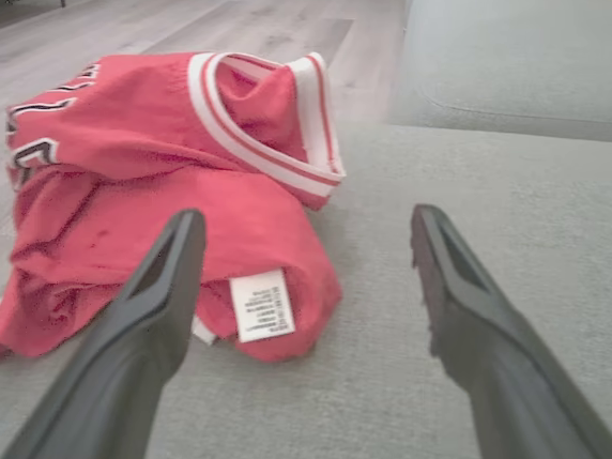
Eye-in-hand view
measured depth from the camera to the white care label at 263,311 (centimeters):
24.5
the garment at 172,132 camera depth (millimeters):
291
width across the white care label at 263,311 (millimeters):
26
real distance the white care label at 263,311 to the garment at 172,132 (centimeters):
11.3
